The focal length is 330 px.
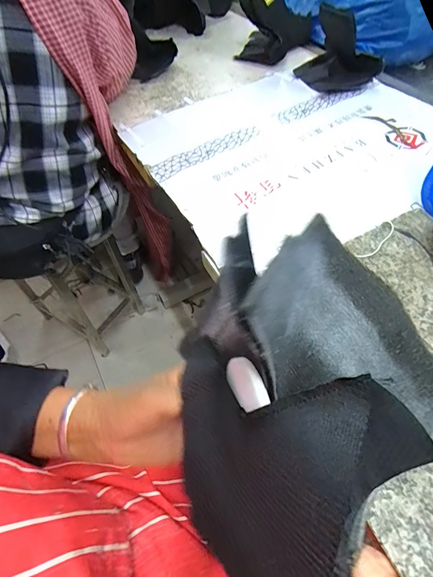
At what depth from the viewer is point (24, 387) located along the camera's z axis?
27.8 centimetres

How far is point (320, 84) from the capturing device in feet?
2.201

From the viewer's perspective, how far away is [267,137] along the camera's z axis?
1.964ft

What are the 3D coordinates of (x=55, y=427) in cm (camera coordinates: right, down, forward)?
(-12.7, 10.9, 25.7)

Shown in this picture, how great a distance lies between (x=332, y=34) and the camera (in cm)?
66.3

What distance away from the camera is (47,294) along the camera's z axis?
117.6 cm

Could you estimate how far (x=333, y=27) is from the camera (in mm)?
646

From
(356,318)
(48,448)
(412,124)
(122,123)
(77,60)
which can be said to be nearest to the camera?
(356,318)

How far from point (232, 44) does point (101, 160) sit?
0.487 m

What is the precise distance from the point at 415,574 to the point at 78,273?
126.4 centimetres

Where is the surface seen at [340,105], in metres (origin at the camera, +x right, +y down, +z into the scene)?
(0.241, -0.355, 0.637)

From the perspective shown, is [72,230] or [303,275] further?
[72,230]

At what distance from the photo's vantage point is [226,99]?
0.679 m

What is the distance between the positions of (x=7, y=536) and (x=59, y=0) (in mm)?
630

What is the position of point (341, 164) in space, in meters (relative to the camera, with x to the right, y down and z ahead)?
(0.212, -0.210, 0.555)

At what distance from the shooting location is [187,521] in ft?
1.017

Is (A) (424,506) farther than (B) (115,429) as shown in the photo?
Yes

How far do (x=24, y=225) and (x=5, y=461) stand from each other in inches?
19.04

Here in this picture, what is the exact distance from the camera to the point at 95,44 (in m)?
0.520

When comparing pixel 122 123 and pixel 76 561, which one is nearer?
pixel 76 561

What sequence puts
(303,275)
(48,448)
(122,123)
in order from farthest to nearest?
(122,123), (48,448), (303,275)

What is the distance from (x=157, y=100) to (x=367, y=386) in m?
0.752

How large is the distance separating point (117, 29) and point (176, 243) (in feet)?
1.915
